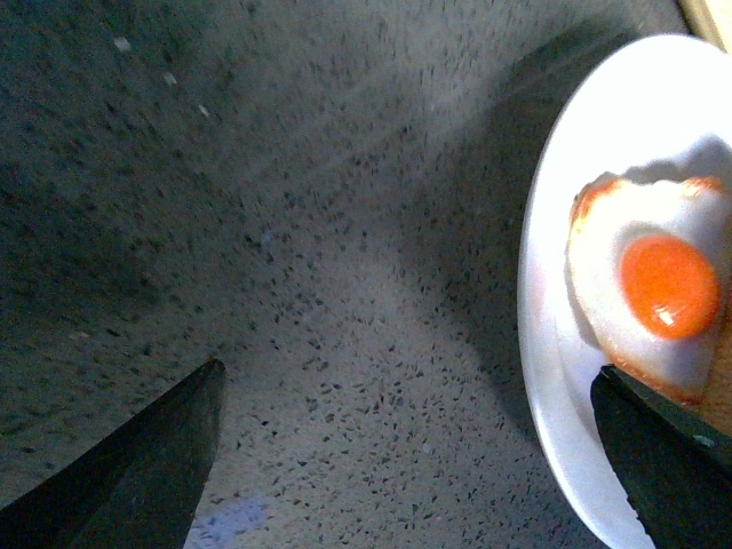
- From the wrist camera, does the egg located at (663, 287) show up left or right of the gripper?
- Right.
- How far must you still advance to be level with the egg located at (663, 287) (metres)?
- ~0.069 m.
